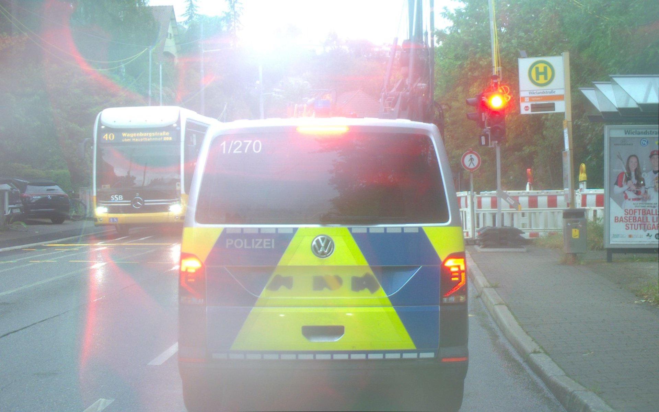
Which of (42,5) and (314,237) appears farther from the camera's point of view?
(42,5)

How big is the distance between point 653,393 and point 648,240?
11.3 metres

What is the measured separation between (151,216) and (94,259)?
9109 millimetres

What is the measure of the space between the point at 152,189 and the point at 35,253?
7351 millimetres

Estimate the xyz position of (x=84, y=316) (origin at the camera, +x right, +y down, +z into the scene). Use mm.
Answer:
(-2770, 1290, 13398)

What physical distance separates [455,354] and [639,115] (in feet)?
32.2

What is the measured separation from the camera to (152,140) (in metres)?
31.1

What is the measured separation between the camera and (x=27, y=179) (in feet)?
120

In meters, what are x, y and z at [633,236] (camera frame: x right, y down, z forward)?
(4.94, 0.55, 19.00)

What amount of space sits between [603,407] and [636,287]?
26.9ft

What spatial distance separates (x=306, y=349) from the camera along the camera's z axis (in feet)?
22.9

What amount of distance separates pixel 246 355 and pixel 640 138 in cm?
1329

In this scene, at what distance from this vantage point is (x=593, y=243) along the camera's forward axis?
61.5 ft

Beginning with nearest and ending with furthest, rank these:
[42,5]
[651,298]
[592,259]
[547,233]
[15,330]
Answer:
[15,330] < [651,298] < [592,259] < [547,233] < [42,5]

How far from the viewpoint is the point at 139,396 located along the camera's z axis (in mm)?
8516

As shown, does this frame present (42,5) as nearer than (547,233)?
No

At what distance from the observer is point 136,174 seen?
3368cm

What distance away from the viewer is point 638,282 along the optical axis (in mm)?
15888

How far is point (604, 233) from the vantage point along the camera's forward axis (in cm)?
2247

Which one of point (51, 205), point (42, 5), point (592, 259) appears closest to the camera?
point (592, 259)

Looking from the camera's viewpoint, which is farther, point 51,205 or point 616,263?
point 51,205

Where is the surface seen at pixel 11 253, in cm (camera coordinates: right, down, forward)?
(-634, 104, 2365)

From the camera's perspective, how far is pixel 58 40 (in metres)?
50.3
